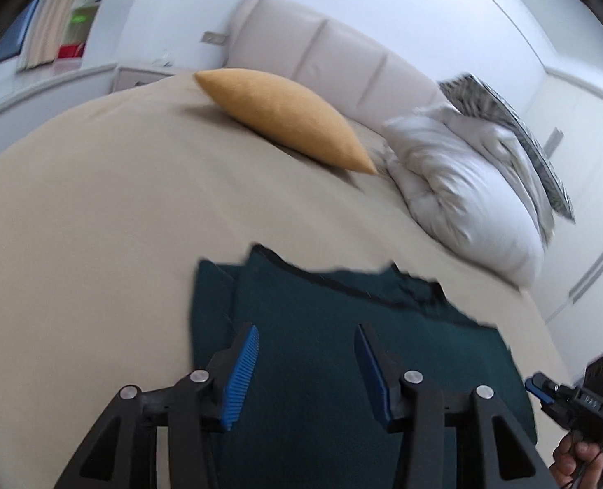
What is the Euclidean distance between the dark green garment at (326, 348) and pixel (334, 348)? (in inches)
=> ~0.3 in
Next, the distance between pixel (273, 382) and pixel (341, 281). (in inches)
=> ~5.4 in
Could you estimate how far the dark green garment at (326, 348) is from the camera? (in inches)
=> ~7.1 in
So which is further, pixel (273, 382) or pixel (264, 330)?
=> pixel (264, 330)
How far from the camera would you say pixel (334, 348) is? (in inches)
=> ~7.2 in
What's the camera depth reading for pixel (478, 426)? (in inches)
=> ~1.8 in
Estimate how far pixel (469, 283) lies from pixel (264, 330) in the physical scene. (in inches)
=> ~18.0 in
